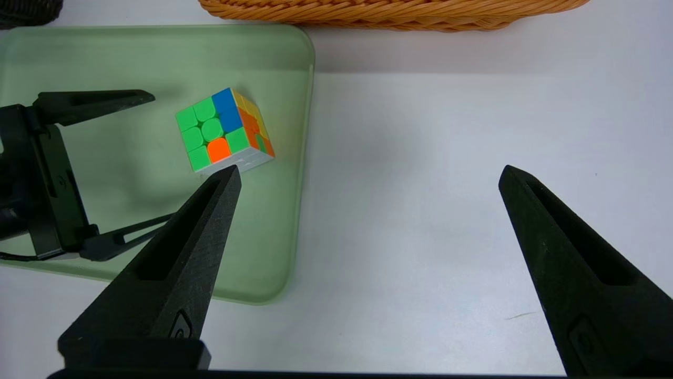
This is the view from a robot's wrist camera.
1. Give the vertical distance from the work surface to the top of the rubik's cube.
Roughly 6.0 centimeters.
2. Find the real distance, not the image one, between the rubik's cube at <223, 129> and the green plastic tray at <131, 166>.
Roughly 14.9 centimeters.
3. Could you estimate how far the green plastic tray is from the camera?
Roughly 35.9 centimeters.
